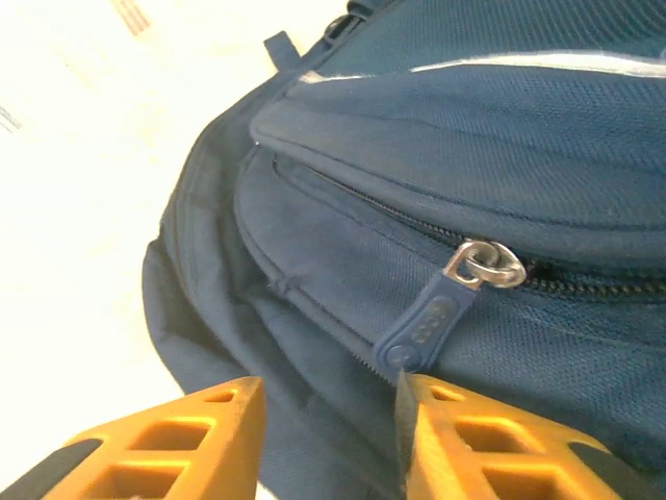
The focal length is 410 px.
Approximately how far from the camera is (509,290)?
97 millimetres

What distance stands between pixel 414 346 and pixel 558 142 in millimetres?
58

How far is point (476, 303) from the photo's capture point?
0.332 ft

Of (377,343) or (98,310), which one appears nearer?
(377,343)

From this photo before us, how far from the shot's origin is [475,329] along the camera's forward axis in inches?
3.94

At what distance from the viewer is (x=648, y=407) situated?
0.08m

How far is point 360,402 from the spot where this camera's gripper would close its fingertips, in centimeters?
3.4

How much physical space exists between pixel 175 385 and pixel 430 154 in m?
0.19

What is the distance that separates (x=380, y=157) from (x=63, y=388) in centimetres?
24.0

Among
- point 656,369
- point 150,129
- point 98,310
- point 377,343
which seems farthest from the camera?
point 150,129

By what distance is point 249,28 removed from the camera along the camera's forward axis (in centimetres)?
45.5

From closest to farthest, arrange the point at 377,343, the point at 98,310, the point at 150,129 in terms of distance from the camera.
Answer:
the point at 377,343 < the point at 98,310 < the point at 150,129

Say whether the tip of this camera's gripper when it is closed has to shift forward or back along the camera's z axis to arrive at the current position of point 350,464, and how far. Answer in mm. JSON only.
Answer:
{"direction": "forward", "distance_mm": 27}

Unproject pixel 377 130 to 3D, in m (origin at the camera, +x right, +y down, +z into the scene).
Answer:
(0.015, -0.037, 0.131)

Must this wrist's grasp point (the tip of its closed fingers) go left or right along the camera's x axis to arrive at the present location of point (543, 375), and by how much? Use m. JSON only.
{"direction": "right", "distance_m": 0.046}

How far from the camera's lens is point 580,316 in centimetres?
8.8

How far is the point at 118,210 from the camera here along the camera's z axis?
0.33 metres

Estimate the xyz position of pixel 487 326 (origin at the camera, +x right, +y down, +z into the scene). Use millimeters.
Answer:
(38, 19, 99)

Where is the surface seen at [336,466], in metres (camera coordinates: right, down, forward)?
(0.002, 0.066, 0.124)

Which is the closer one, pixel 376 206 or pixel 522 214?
pixel 522 214

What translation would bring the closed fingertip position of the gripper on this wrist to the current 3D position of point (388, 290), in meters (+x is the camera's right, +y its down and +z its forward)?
(0.016, -0.022, 0.024)

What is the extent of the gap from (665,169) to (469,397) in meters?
0.06

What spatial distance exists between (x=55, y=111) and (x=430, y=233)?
0.55 meters

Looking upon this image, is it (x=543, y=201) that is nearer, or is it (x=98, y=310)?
(x=543, y=201)

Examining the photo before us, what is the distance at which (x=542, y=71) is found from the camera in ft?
0.29

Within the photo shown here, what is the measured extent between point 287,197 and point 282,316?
0.160 ft

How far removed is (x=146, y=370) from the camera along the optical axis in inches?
9.15
